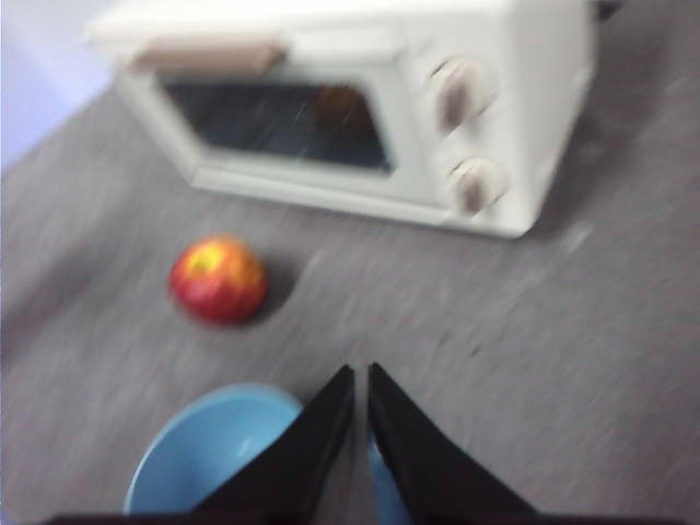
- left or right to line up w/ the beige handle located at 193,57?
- Left
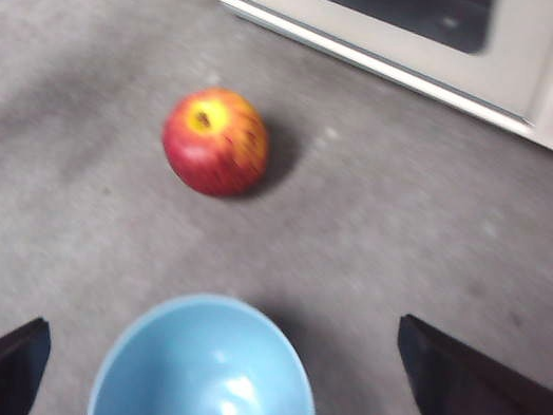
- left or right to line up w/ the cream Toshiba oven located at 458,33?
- Right
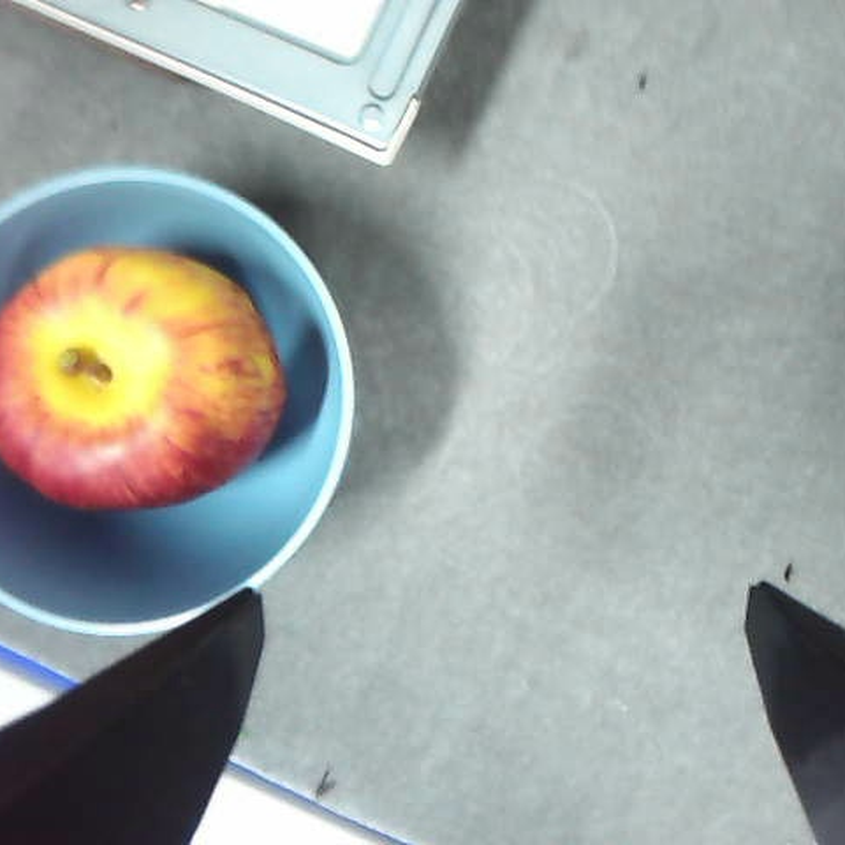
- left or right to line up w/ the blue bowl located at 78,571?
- Left
